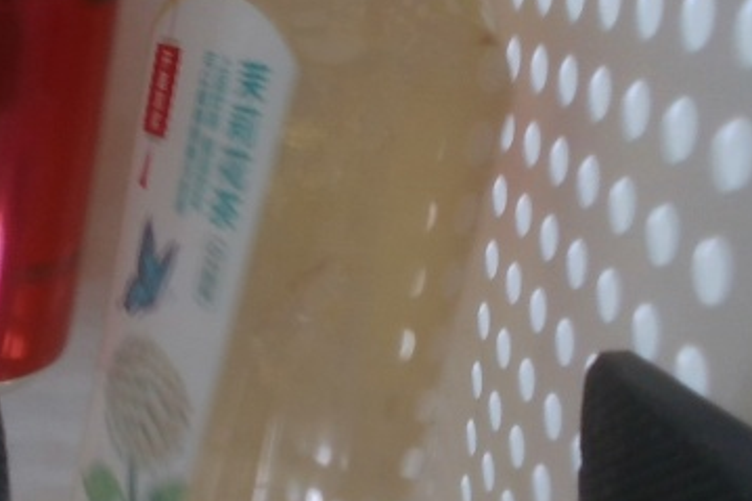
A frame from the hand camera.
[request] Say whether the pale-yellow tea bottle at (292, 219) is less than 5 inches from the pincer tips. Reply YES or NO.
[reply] YES.
